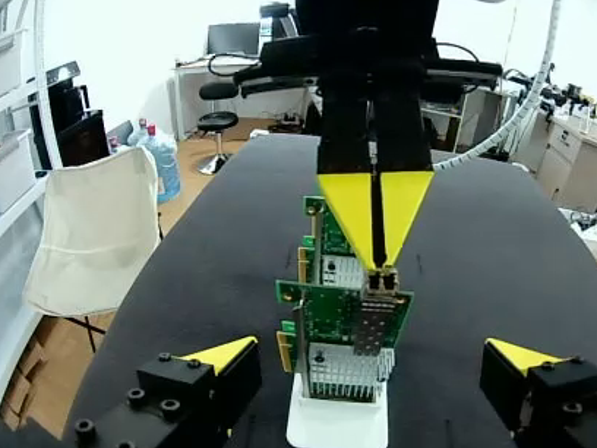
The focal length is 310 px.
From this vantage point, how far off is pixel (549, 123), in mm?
The camera is 1529mm from pixel (549, 123).
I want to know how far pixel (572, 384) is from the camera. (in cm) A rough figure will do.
Close to 5cm.
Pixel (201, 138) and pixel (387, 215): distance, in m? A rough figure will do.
Close to 3.04m.
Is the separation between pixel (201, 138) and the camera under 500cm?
Yes.
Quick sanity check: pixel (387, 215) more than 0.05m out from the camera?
Yes.
